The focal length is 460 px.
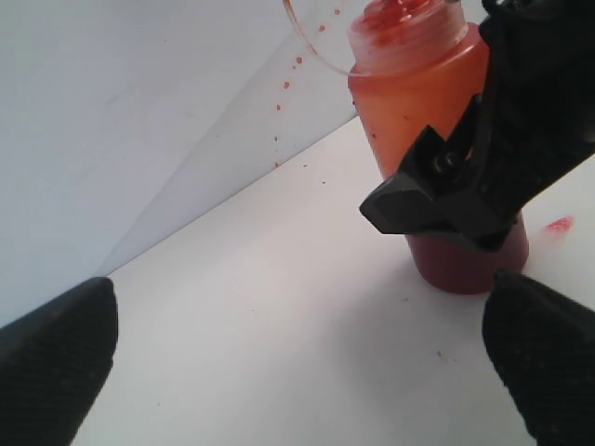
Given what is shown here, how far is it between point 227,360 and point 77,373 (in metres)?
0.24

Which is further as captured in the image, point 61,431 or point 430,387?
point 430,387

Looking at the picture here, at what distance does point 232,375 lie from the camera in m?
0.31

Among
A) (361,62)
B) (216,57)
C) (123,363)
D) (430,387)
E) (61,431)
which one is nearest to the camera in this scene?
(61,431)

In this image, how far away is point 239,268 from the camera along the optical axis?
396 millimetres

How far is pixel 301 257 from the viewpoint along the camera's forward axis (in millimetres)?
373

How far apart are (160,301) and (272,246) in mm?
111

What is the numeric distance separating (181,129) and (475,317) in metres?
0.31

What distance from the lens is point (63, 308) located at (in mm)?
85

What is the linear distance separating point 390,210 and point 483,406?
0.11 metres

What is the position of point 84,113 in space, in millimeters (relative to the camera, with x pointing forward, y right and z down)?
(405, -186, -78)

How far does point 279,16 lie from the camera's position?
17.43 inches

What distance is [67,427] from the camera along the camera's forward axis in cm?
8.6

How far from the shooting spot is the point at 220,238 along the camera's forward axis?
0.45m

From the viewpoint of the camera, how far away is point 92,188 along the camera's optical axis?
17.14 inches

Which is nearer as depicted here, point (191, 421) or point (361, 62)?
point (361, 62)

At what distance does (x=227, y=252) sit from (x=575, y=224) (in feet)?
0.90

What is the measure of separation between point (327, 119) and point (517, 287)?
1.426 feet

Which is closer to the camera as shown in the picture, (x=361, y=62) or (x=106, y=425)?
(x=361, y=62)

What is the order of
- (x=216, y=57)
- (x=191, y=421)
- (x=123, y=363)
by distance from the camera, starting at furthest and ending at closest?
(x=216, y=57) → (x=123, y=363) → (x=191, y=421)

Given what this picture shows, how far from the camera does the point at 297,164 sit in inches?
19.70

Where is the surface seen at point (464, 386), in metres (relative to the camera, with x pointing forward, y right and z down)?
(0.238, 0.087, 0.095)

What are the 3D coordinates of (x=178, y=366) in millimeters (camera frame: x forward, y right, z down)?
(335, -86, 119)
